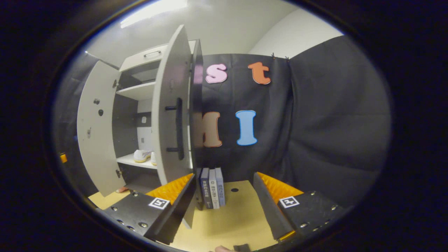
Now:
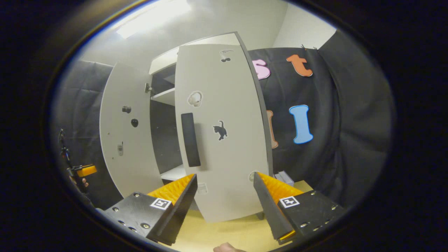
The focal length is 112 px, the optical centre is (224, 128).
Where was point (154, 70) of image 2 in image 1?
[125, 67]
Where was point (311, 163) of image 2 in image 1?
[255, 164]
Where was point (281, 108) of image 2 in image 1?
[229, 111]
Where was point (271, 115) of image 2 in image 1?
[218, 116]
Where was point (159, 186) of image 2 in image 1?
[115, 169]
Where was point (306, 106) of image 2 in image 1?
[253, 112]
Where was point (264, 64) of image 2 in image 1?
[224, 69]
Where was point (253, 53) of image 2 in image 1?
[219, 57]
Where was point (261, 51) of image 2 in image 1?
[227, 56]
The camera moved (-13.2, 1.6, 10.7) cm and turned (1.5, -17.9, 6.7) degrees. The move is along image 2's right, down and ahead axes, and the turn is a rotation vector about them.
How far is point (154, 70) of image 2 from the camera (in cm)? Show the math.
In image 1: (125, 67)
Lens distortion: too large to triangulate
Estimated depth ≈ 44.7 cm
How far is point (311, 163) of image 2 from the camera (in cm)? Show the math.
In image 1: (255, 164)
Lens distortion: too large to triangulate
Estimated depth ≈ 67.3 cm
